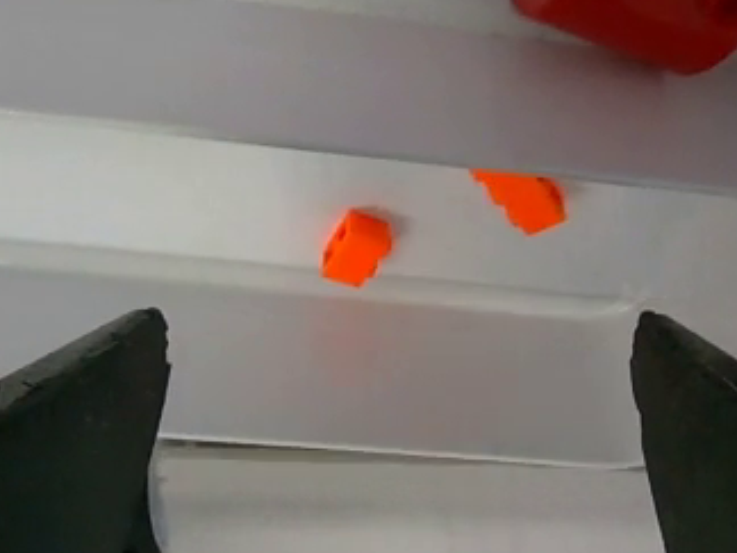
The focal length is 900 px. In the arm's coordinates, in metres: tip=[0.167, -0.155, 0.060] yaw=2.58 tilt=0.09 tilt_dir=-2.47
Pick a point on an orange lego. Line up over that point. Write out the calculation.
Orange lego: pixel (360, 244)
Where the gripper would land: (397, 148)
Offset right in the picture ≈ -0.009 m
Offset up in the picture ≈ -0.025 m
Picture right, in the arm's axes = (cos(yaw), sin(yaw)) = (cos(2.58), sin(2.58)) = (-0.846, 0.533)
Picture up, in the arm's axes = (-sin(yaw), cos(yaw)) = (-0.533, -0.846)
Move = offset right × picture right + offset up × picture up = -0.009 × (-0.846, 0.533) + (-0.025) × (-0.533, -0.846) = (0.021, 0.016) m
New position = tip + move = (0.167, -0.155) + (0.021, 0.016) = (0.188, -0.139) m
Distance to move = √(0.021² + 0.016²) = 0.026 m
Already lined up (within 0.02 m)? 0.026 ≥ 0.02, so no
